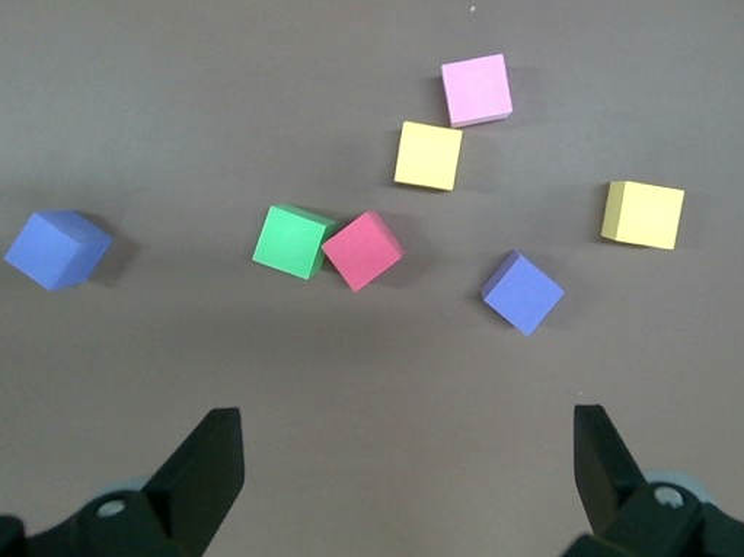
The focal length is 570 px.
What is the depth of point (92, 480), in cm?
65.3
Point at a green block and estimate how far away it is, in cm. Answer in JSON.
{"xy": [291, 237], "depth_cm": 57.5}
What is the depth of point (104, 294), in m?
0.65
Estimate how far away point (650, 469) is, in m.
0.65
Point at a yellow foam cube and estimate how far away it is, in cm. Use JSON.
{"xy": [641, 214], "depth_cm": 57.1}
